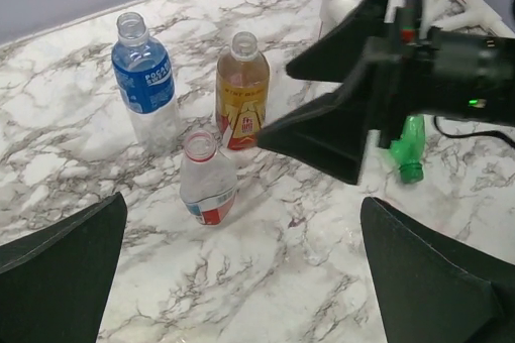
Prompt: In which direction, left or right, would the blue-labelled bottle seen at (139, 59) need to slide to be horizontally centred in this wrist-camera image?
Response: Right.

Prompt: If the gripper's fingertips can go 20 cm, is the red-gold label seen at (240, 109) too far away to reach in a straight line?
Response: Yes.

